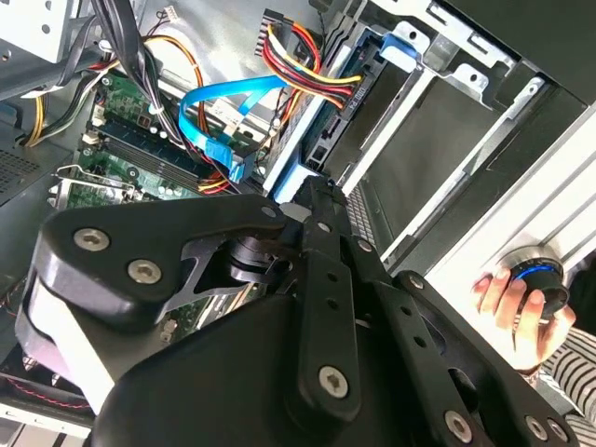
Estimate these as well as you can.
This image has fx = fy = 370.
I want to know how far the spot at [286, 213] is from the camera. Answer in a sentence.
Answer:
I'd say 0.124 m.
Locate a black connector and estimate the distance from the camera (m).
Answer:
[319, 151], 0.197 m
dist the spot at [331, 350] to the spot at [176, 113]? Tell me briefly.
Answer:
0.244 m or so.
